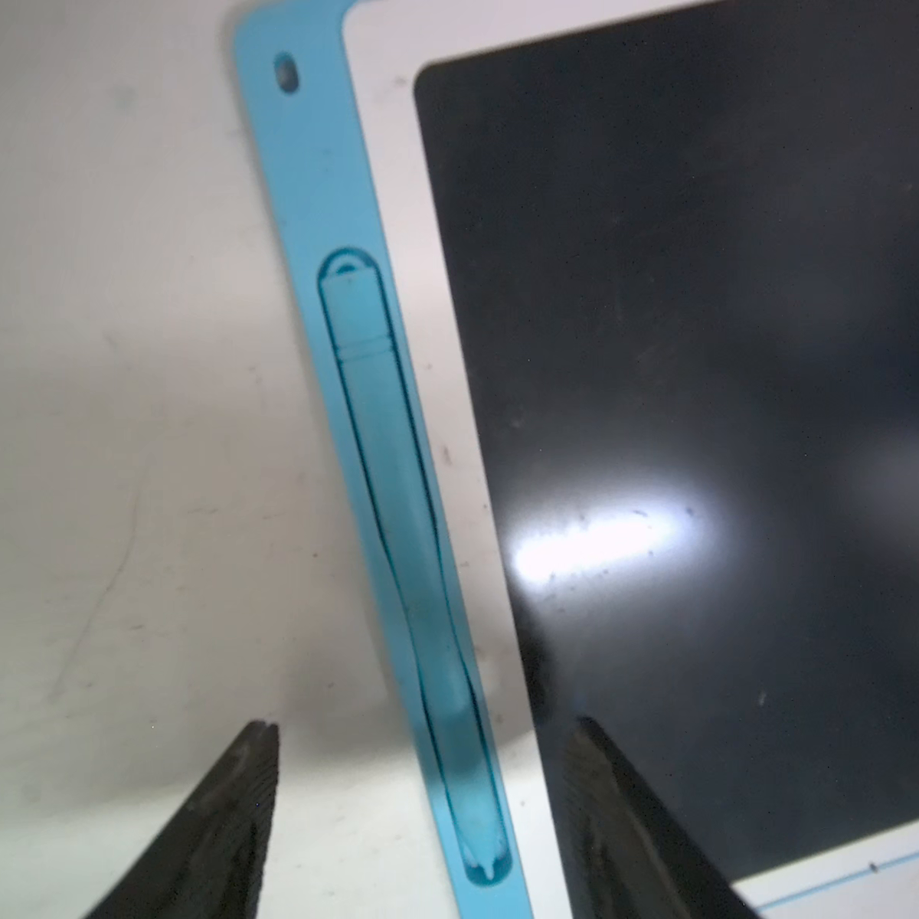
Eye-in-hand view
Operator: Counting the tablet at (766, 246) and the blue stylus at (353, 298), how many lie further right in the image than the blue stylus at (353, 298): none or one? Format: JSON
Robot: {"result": "one"}
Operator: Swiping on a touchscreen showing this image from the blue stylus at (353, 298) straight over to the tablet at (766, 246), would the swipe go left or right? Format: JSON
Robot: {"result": "right"}
